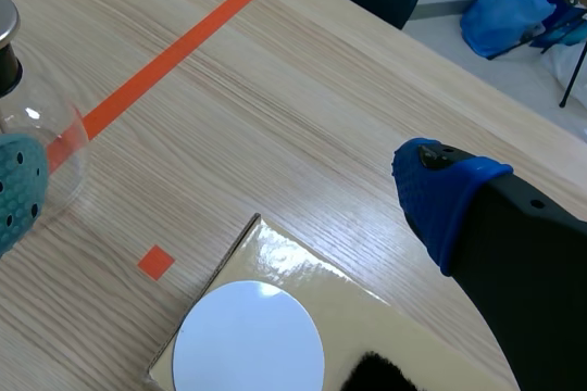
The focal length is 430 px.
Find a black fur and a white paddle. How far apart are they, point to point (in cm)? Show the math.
Black fur: pixel (392, 382), depth ≈ 19.8 cm
White paddle: pixel (249, 348), depth ≈ 19.5 cm
Difference across the image ≈ 7.0 cm
Depth difference = 19.8 - 19.5 = 0.3 cm
Total distance = sqrt(difference across the image^2 + depth difference^2) = sqrt(7.0^2 + 0.3^2) = 7.0 cm
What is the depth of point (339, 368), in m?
0.20
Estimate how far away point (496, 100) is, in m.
0.48
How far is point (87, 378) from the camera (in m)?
0.26
